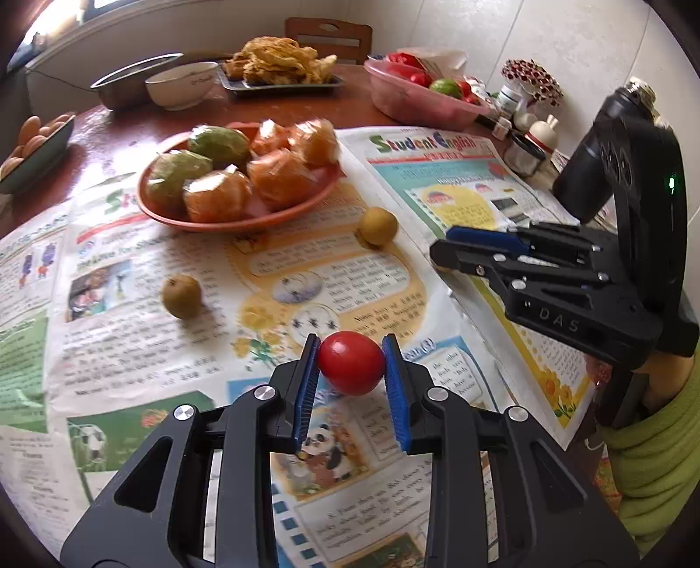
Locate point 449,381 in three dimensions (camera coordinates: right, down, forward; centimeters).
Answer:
(5.7, 5.8, 14.0)

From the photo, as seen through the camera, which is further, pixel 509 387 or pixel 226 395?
pixel 509 387

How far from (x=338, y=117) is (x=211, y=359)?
1.073 feet

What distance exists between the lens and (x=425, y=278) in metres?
0.180

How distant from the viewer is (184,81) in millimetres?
231

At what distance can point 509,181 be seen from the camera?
32.0cm

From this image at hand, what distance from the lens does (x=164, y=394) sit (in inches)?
4.06

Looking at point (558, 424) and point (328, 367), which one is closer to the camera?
point (328, 367)

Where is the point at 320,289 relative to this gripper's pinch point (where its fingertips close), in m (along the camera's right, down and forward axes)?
(-0.017, -0.029, 0.028)

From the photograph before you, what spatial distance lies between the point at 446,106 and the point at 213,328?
0.359 m

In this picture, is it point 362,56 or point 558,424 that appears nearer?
point 558,424

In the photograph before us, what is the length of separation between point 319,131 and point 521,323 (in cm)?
16.9

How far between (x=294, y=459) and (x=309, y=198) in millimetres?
157

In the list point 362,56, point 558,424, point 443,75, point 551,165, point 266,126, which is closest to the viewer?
point 558,424

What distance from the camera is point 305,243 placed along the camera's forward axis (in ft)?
0.574

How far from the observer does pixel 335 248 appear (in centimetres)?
17.9

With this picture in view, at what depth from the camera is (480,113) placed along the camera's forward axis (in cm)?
29.1

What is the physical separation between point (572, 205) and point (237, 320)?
496mm

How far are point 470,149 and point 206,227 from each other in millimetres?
358

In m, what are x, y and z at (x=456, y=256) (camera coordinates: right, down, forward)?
(0.066, -0.015, 0.159)

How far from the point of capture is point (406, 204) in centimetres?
22.4

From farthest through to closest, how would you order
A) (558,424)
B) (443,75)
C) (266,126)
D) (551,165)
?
(551,165), (443,75), (266,126), (558,424)

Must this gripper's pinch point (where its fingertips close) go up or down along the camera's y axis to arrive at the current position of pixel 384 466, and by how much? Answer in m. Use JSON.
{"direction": "down", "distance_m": 0.056}

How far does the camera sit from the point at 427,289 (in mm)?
175

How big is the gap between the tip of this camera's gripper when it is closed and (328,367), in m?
0.026

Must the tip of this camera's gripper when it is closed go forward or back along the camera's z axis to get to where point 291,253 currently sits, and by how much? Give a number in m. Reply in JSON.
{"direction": "forward", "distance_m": 0.038}

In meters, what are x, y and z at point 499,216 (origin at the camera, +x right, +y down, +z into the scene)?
(0.161, -0.068, 0.253)
